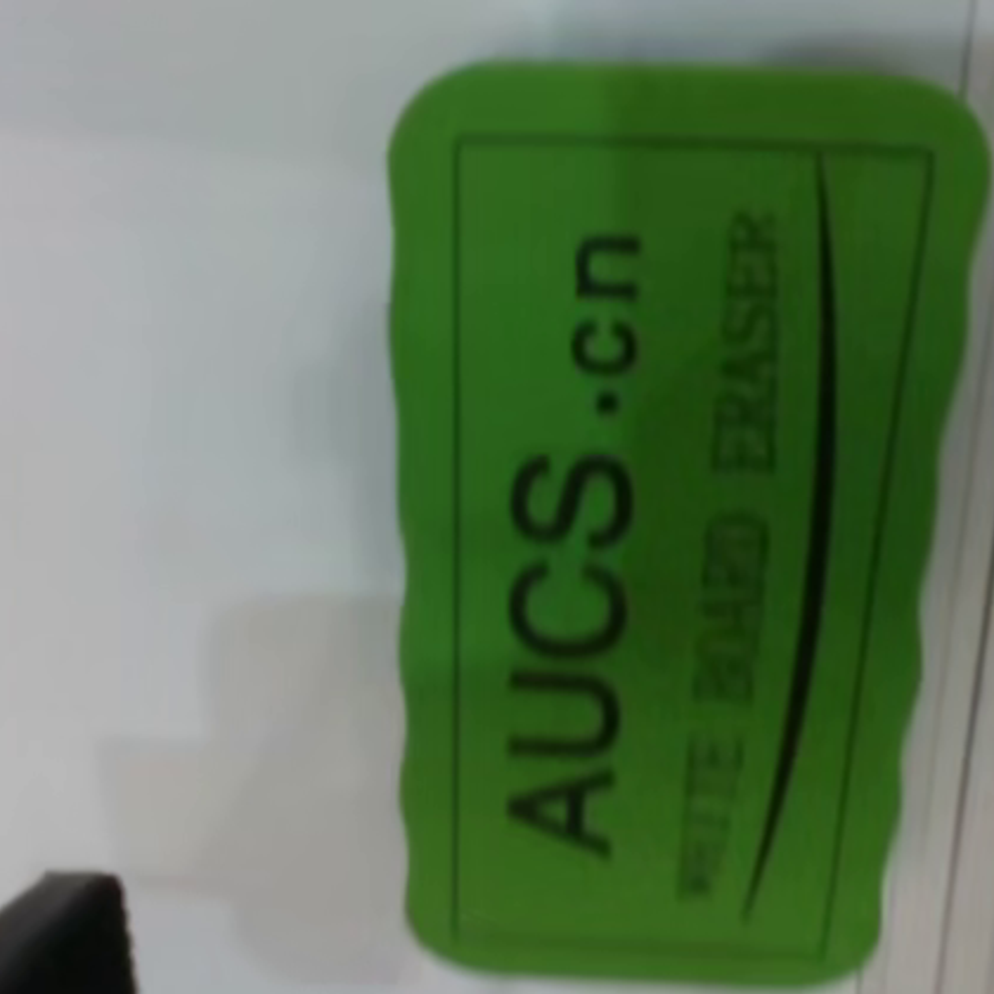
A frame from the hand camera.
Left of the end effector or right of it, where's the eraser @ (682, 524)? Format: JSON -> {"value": "right"}
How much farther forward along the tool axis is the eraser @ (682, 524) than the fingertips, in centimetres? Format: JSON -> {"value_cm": 5.9}
